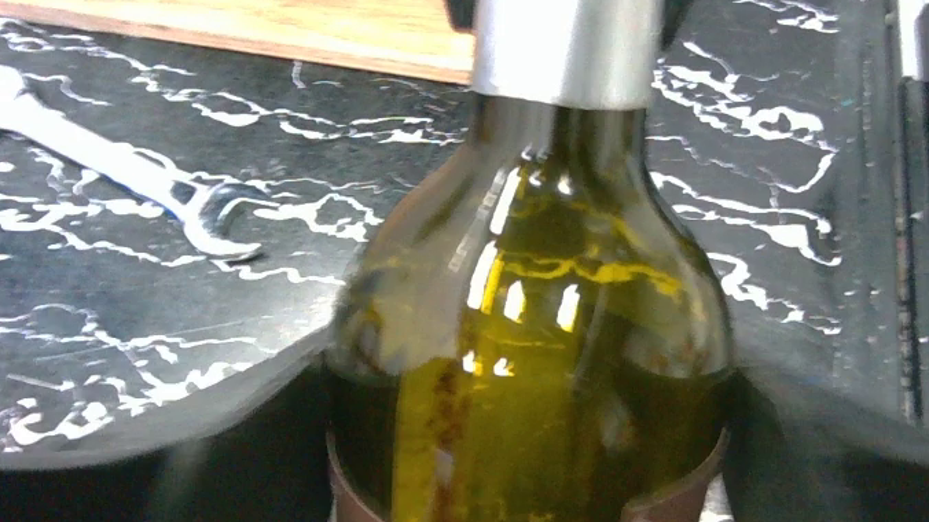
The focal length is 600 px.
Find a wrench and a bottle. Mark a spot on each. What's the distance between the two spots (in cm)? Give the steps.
Wrench: pixel (8, 110), depth ~ 33.2 cm
Bottle: pixel (527, 359), depth ~ 8.3 cm
Gap across the image ~ 31.4 cm
Depth gap = 33.2 - 8.3 = 24.9 cm
Total distance = sqrt(gap across the image**2 + depth gap**2) = sqrt(31.4**2 + 24.9**2) = 40.1 cm
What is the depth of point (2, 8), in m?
0.370
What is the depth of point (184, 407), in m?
0.090
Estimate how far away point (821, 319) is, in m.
0.286
